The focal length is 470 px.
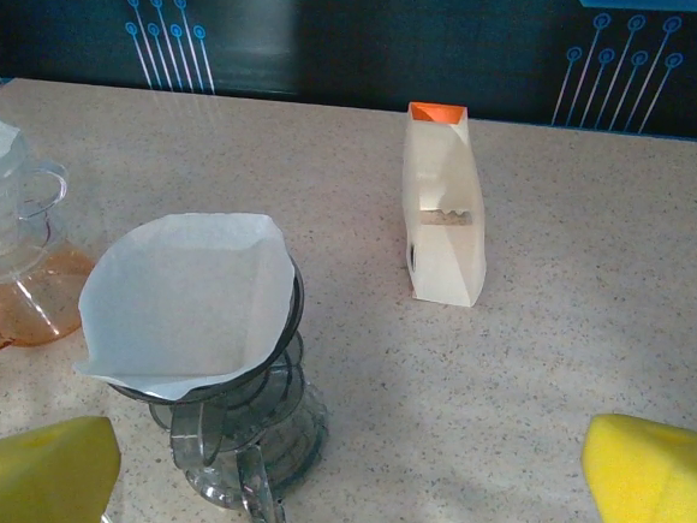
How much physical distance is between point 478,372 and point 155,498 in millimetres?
264

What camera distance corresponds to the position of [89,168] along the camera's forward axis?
23.62 inches

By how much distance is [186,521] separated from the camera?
0.320 metres

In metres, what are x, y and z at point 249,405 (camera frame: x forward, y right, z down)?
(0.265, -0.056, 0.082)

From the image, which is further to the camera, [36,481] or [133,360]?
[133,360]

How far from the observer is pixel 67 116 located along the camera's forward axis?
69.0cm

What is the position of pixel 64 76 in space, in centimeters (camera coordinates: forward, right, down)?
(77.7, -47.6, -31.0)

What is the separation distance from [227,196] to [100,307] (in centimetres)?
35.4

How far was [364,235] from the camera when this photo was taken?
50.0 cm

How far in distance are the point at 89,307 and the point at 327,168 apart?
405 millimetres

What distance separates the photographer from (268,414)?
26.6 centimetres

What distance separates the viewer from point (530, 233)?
1.617 ft

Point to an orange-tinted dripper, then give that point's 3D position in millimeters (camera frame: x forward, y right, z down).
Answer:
(10,308), at (376, -276, 38)

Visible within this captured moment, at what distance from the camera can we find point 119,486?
1.103ft

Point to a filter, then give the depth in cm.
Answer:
(183, 291), 25.5 cm

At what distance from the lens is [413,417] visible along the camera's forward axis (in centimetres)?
36.4

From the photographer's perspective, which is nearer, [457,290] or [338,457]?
[338,457]

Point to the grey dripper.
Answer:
(242, 435)

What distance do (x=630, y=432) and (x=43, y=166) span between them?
408 millimetres

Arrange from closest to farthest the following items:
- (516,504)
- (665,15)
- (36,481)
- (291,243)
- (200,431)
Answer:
(36,481)
(200,431)
(516,504)
(291,243)
(665,15)
